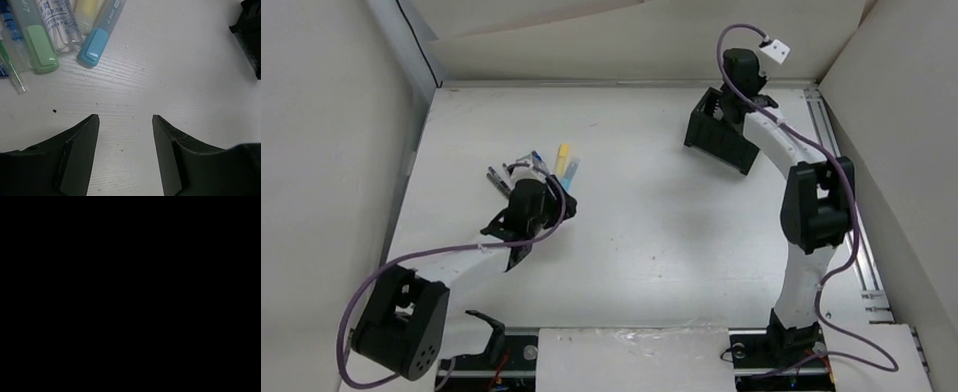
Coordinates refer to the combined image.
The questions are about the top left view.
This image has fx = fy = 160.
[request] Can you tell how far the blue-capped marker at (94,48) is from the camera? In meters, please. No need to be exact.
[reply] Somewhere near 0.19 m.
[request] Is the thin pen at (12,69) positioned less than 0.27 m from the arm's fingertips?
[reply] yes
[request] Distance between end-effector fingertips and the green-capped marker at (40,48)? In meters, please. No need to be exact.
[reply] That's about 0.11 m.
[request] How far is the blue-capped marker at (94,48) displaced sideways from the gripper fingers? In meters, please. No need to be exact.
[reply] 0.04 m to the left, roughly.
